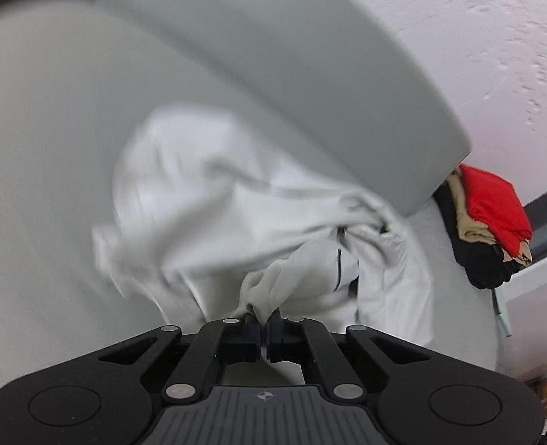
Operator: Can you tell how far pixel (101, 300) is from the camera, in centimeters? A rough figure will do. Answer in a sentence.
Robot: Along the camera's viewing axis, pixel (101, 300) is 14 centimeters out.
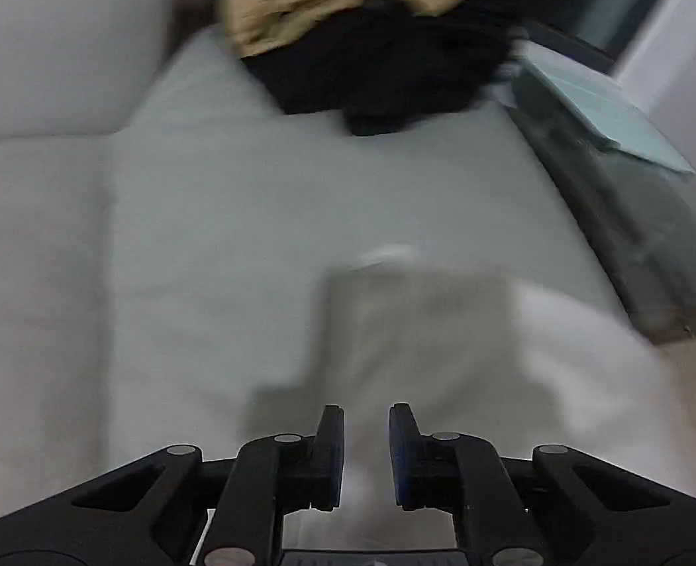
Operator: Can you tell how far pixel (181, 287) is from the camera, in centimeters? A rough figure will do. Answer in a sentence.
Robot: Along the camera's viewing axis, pixel (181, 287) is 23 centimeters out.
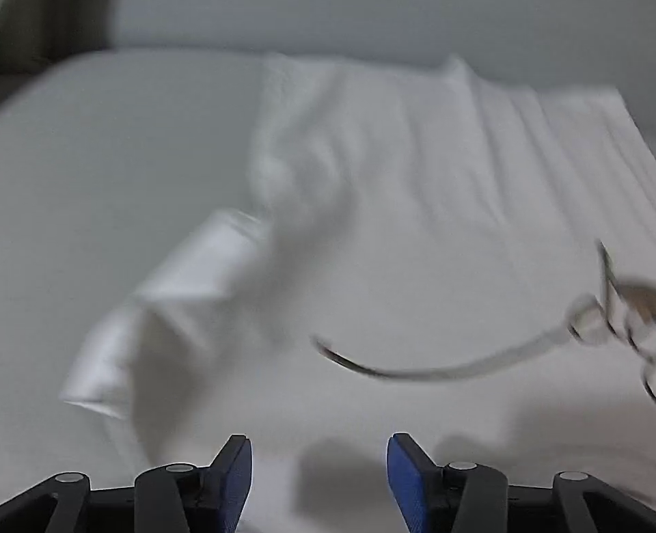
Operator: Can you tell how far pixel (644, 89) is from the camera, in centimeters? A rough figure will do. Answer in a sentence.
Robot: Along the camera's viewing axis, pixel (644, 89) is 51 centimeters out.
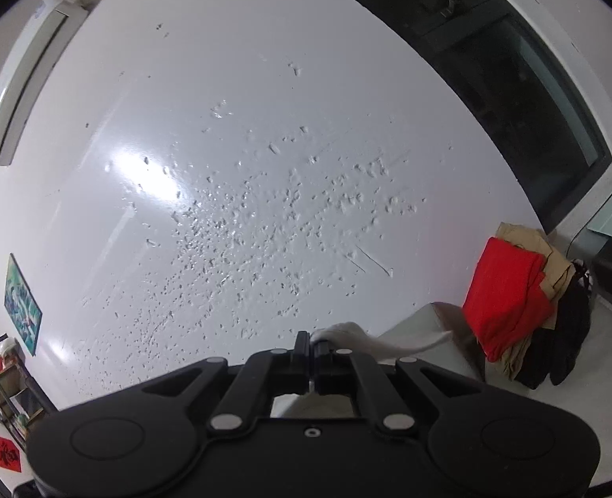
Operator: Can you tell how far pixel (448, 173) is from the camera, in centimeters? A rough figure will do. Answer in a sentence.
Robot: Along the camera's viewing axis, pixel (448, 173) is 58 centimeters out.
